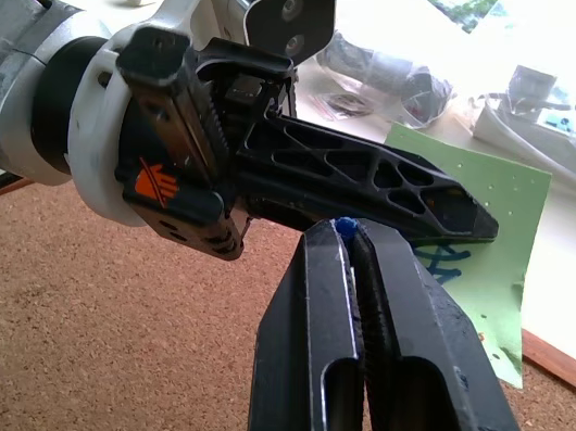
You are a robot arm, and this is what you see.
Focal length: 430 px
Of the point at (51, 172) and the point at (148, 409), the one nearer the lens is the point at (51, 172).
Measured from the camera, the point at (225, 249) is 14cm away.
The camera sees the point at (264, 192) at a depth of 12cm.
